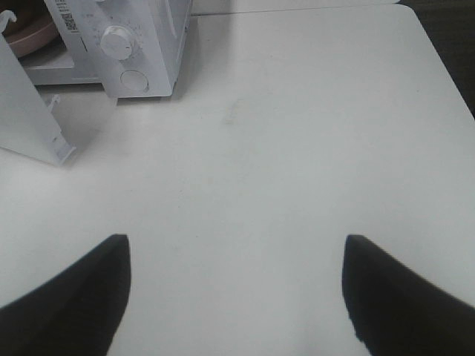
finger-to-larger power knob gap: 38.9 cm
